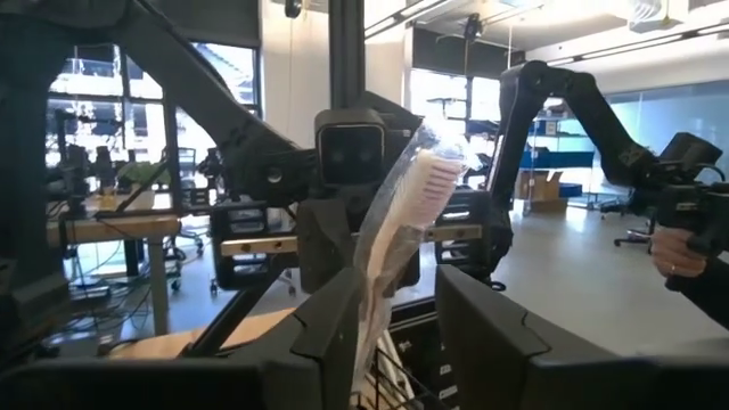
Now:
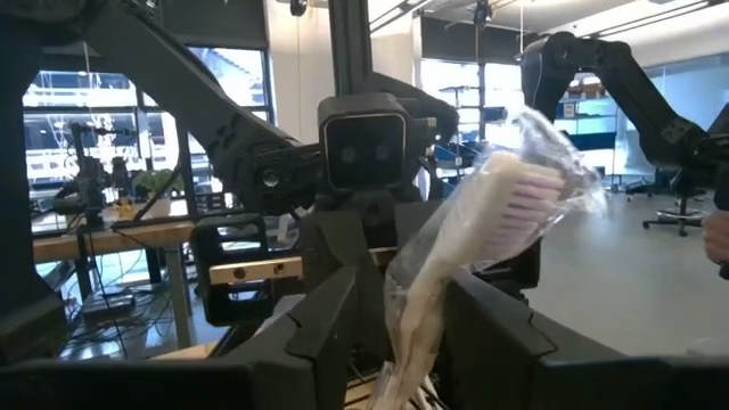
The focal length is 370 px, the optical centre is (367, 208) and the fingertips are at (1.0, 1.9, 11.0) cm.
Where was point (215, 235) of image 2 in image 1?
[227, 217]
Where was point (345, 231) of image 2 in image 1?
[333, 215]
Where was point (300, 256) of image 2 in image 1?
[296, 236]
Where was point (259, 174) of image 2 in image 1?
[264, 171]
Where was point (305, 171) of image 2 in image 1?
[306, 170]
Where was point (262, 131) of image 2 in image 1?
[270, 135]
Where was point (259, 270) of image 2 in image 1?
[261, 246]
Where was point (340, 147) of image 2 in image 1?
[331, 150]
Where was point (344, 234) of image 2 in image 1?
[332, 217]
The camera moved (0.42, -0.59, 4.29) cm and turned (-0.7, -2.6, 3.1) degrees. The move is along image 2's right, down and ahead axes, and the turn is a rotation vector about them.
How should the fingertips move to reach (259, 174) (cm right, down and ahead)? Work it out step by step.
Match in image 1: (264, 171)
Lens distortion: small
With the camera's turn undone = (264, 171) rotated by (0.7, 2.6, -3.1) degrees = (280, 172)
Shift in x = 280 - 259 = 21 px
Pixels from centre = 280 - 367 = -87 px
Depth = (focal length * move right - pixels from centre * move ahead) / shift = (370 * 0.42 - (-87) * 4.29) / 21 = (155.4 - (-373.23)) / 21 = 528.63 / 21 = 25.2 cm
Right of the camera = (x - centre x) * depth / focal length = (259 - 367) * 25.2 / 370 = -7.4 cm
Down from the camera = (y - centre y) * depth / focal length = (174 - 208) * 25.2 / 370 = -2.3 cm
Offset = (right, down, depth) - fingertips = (-7.4, -2.3, 25.2) - (1.0, 1.9, 11.0) = (-8.4, -4.2, 14.2) cm
Is that point where the fingertips would close? no
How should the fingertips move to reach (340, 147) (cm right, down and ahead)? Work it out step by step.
Match in image 1: (331, 150)
Lens distortion: small
With the camera's turn undone = (331, 150) rotated by (0.7, 2.6, -3.1) degrees = (345, 147)
Shift in x = 345 - 340 = 5 px, too small to triangulate
Estimated depth ~ 19.6 cm
Right of the camera = (x - centre x) * depth / focal length = (340 - 367) * 19.6 / 370 = -1.4 cm
Down from the camera = (y - centre y) * depth / focal length = (147 - 208) * 19.6 / 370 = -3.2 cm
Offset = (right, down, depth) - fingertips = (-1.4, -3.2, 19.6) - (1.0, 1.9, 11.0) = (-2.4, -5.1, 8.6) cm
Is that point where the fingertips would close? no
